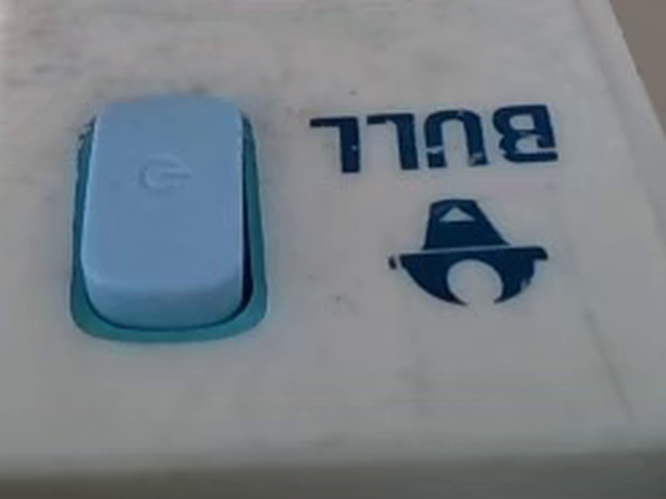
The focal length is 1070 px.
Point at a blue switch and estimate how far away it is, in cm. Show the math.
Pixel: (163, 252)
Edges: (82, 213), (244, 213)
Apparent size = 244 − 82 = 162 px
Physical size ≈ 1.0 cm
Distance from the camera = focal length × physical size ÷ apparent size = 1070 × 1.0 ÷ 162 = 6.6 cm
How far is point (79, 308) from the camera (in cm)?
6.8
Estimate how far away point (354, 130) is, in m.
0.08
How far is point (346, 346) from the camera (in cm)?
6.6
